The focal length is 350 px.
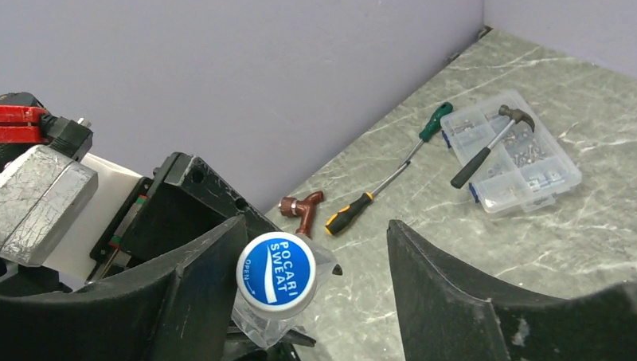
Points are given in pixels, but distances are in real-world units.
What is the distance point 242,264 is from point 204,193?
0.085 meters

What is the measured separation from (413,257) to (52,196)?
0.446 ft

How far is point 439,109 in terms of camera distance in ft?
2.110

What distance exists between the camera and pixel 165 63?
1.632 feet

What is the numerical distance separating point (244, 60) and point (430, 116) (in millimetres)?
368

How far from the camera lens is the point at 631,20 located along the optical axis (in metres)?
0.505

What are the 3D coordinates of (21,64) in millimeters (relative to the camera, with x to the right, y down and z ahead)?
(-360, -141, 427)

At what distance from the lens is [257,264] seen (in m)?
0.125

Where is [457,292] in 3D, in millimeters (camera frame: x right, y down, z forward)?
(29, 23, 70)

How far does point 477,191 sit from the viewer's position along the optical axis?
1.679ft

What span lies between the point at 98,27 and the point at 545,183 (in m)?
0.635

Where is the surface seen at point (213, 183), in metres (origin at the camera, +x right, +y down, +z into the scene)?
(-0.061, 0.002, 0.204)

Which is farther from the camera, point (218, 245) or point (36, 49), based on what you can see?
point (36, 49)

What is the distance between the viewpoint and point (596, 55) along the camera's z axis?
1.904 ft

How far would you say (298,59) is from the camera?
0.590 m

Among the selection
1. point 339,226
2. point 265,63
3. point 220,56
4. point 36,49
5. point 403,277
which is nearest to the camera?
point 403,277

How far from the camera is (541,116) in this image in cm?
57.6

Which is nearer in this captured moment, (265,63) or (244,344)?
(244,344)

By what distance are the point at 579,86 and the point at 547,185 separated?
229 mm

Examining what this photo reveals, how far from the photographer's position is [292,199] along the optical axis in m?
0.679

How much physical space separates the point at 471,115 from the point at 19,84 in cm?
65.4

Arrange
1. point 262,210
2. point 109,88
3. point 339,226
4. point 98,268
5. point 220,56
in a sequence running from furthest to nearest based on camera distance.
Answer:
point 262,210
point 339,226
point 220,56
point 109,88
point 98,268

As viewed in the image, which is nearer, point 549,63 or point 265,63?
point 265,63
